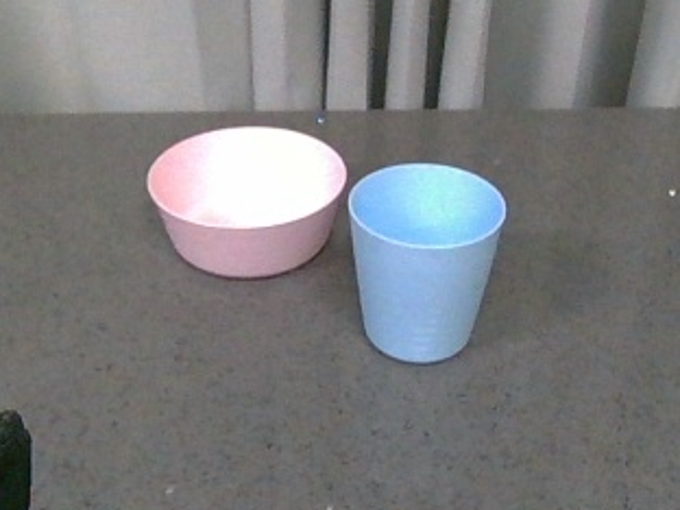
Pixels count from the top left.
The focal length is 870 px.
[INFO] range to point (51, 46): 27.4 inches
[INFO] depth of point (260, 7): 26.1 inches
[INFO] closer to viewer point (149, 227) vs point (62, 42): point (149, 227)
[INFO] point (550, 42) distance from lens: 27.7 inches
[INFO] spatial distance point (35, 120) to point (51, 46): 2.5 inches
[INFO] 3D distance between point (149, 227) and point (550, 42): 14.3 inches
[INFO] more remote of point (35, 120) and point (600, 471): point (35, 120)
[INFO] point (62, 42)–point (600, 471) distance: 20.8 inches
